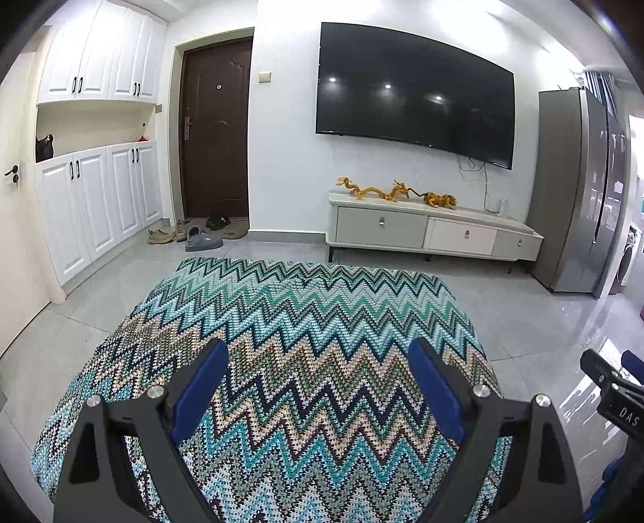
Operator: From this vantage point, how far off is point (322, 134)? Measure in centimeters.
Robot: 150.1 centimeters
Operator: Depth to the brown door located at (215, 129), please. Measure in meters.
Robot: 2.005 meters
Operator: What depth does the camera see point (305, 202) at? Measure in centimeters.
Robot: 174.8 centimeters
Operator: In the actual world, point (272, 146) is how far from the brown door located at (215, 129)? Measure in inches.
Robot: 38.6 inches
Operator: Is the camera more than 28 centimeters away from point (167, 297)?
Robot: Yes
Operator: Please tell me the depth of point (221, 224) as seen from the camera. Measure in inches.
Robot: 84.1 inches
